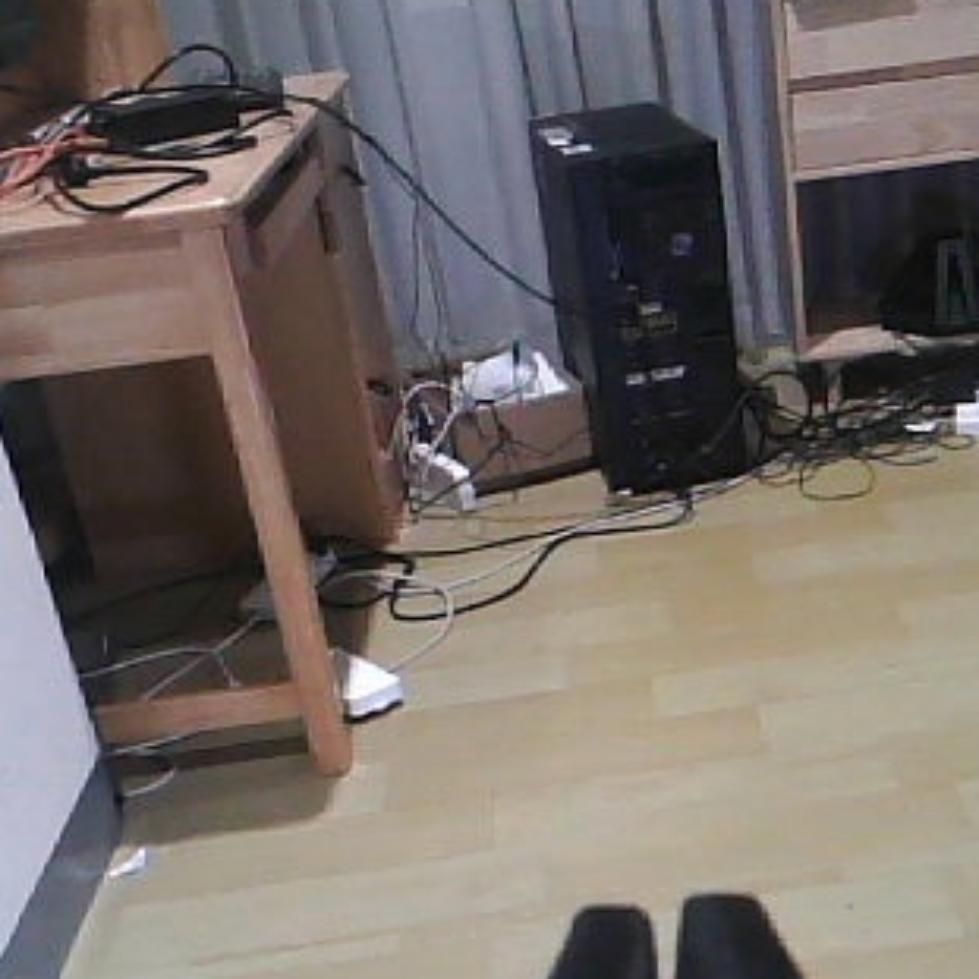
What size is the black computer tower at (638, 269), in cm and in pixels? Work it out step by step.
True size ≈ 68.7 cm
Endpoints: (619, 110), (666, 488)
Size in pixels = √((666 − 619)² + (488 − 110)²) = 381 px
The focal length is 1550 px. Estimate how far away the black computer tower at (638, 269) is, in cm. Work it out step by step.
Depth = focal length × true size / size in pixels = 1550 × 68.7 / 381 = 279.5 cm
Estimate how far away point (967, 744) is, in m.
1.91
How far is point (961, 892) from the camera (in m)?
1.65
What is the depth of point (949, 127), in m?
2.86
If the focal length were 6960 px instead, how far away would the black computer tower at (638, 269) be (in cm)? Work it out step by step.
Depth = focal length × true size / size in pixels = 6960 × 68.7 / 381 = 1255.0 cm
